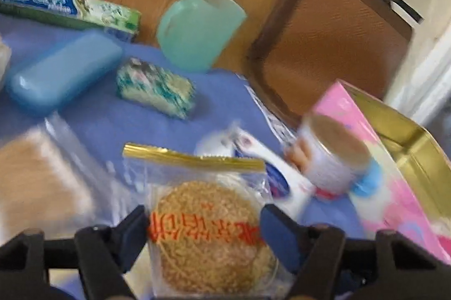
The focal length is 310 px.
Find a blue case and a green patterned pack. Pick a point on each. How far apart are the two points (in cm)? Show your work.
Blue case: at (63, 71), depth: about 22.5 cm
Green patterned pack: at (156, 87), depth: about 28.1 cm
Difference across the image: about 6.8 cm
Depth difference = 28.1 - 22.5 = 5.6 cm
Distance = sqrt(difference across the image^2 + depth difference^2) = sqrt(6.8^2 + 5.6^2) = 8.8 cm
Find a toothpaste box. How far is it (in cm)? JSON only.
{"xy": [66, 8], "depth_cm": 33.0}
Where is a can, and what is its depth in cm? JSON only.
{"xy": [333, 157], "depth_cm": 27.2}
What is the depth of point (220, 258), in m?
0.11
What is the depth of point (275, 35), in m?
0.47
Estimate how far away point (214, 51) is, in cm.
39.6
